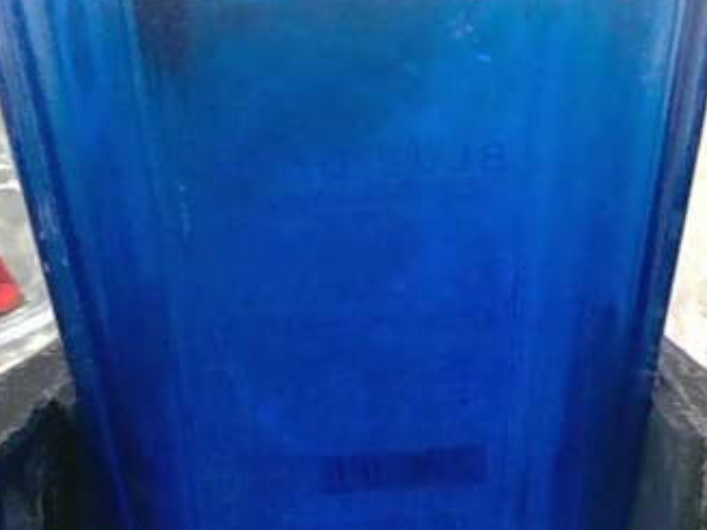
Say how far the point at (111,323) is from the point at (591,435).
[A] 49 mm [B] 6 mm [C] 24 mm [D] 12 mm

A

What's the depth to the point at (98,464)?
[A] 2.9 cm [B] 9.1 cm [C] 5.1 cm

B

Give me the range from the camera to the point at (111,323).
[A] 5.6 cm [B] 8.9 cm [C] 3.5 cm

B

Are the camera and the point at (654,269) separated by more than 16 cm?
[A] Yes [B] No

B

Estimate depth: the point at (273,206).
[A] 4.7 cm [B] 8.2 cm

B

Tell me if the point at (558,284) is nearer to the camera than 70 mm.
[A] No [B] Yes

A

